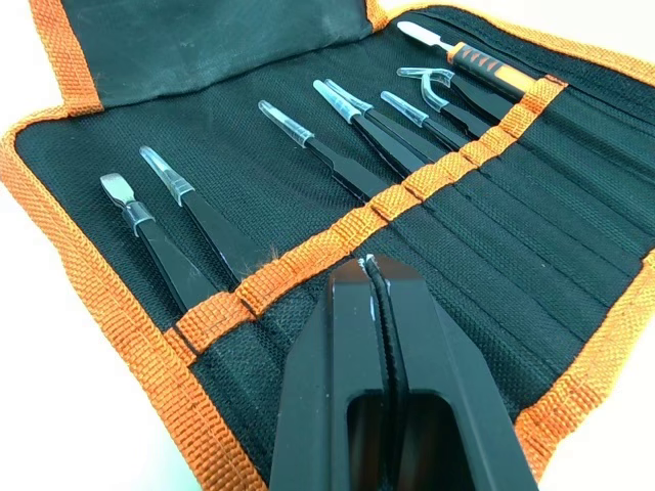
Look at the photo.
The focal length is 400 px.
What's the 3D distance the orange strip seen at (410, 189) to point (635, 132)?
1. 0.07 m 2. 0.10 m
2. 0.10 m
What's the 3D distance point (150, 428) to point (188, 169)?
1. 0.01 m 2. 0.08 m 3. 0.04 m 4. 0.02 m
2. 0.08 m
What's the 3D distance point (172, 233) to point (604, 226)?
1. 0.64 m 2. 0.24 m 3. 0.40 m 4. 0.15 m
4. 0.15 m
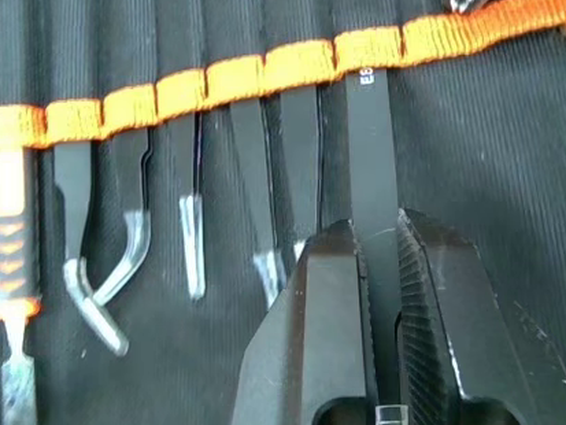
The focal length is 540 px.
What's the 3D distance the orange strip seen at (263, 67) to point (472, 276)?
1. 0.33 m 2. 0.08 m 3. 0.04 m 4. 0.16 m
2. 0.08 m
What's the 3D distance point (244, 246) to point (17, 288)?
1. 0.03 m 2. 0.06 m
2. 0.06 m
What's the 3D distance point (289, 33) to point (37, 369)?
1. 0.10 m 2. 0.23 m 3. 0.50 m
1. 0.10 m
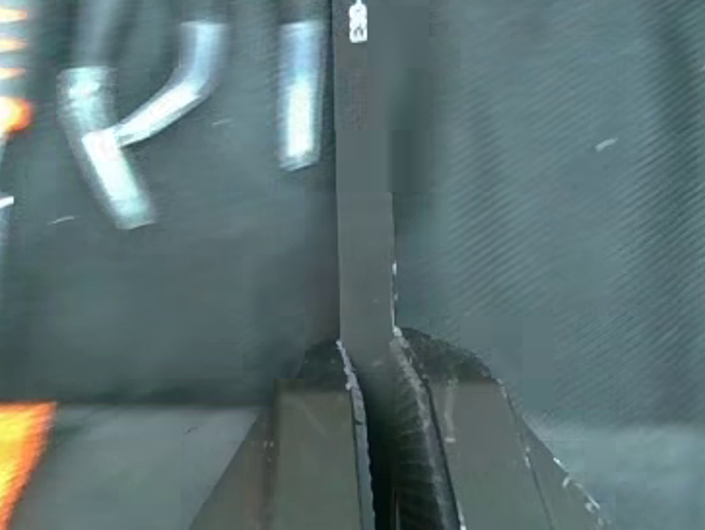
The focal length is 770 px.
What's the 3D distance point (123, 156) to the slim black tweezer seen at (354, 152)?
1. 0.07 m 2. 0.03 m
2. 0.03 m
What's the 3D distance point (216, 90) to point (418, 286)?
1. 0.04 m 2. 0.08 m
1. 0.04 m
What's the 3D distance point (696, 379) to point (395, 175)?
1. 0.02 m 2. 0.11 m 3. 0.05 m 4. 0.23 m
3. 0.05 m
